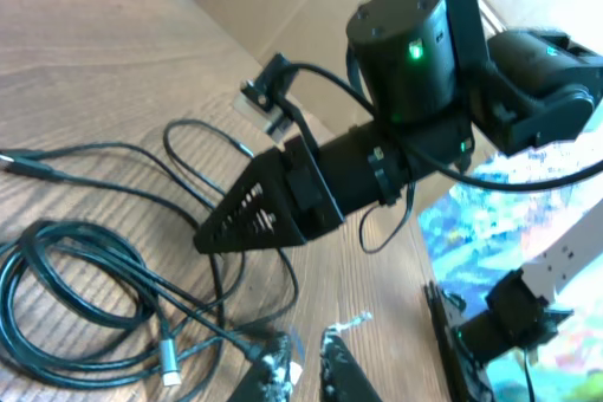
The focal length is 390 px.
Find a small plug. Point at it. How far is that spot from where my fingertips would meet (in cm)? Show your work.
Where the fingertips would meet: at (306, 349), depth ≈ 9.5 cm
Small plug: at (169, 364), depth ≈ 23.4 cm
Ahead = object depth − fingertip depth = 23.4 − 9.5 = 13.9 cm
Right of the fingertips ≈ -8.5 cm
Down from the fingertips ≈ 5.9 cm
Straight-line distance = √(ahead² + right² + down²) = √(13.9² + (-8.5)² + 5.9²) = 17.3 cm
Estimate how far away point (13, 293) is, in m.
0.202
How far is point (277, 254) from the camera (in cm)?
42.3
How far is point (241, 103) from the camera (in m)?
0.278
